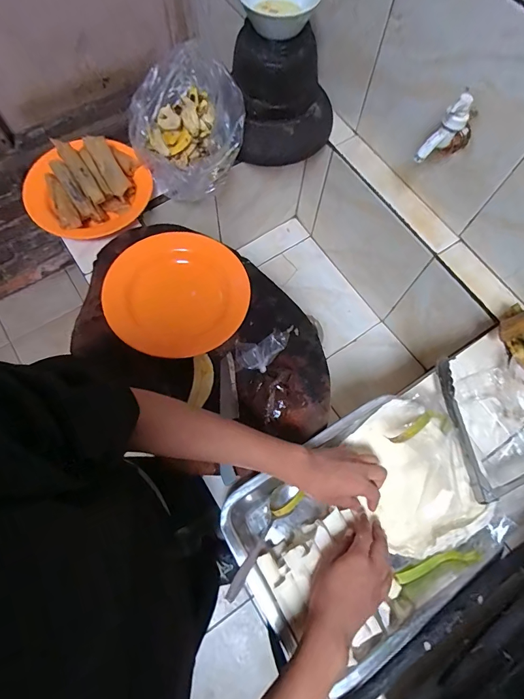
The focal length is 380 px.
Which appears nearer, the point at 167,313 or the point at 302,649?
the point at 302,649

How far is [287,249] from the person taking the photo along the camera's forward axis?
991 mm

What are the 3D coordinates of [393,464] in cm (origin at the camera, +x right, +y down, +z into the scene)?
(18.6, 16.3, 53.3)

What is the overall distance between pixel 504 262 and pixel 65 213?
0.737 m

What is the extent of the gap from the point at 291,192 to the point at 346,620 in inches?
33.38

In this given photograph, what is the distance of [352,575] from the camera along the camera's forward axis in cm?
40.0

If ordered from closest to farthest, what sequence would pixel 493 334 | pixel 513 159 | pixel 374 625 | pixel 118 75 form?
1. pixel 374 625
2. pixel 513 159
3. pixel 493 334
4. pixel 118 75

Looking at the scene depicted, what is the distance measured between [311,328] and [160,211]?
37.9cm

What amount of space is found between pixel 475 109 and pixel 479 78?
0.124 feet

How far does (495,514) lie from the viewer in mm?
475

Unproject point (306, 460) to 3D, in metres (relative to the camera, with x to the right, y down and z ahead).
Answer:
(0.053, 0.134, 0.453)

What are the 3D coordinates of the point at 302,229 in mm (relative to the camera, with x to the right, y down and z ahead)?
(108, -321, 1012)

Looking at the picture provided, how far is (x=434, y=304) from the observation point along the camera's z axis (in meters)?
0.745

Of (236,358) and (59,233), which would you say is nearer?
(236,358)

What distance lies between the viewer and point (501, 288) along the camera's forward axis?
66.6 centimetres

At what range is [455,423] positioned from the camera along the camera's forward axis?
0.523 metres

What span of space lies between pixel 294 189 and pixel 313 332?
1.618 ft

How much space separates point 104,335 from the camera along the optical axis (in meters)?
0.546

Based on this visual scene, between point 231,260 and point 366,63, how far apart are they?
0.438 m

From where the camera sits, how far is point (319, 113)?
0.719 meters

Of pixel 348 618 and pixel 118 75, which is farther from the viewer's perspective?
pixel 118 75

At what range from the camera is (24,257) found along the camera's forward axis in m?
1.347

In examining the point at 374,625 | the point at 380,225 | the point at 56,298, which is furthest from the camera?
the point at 56,298
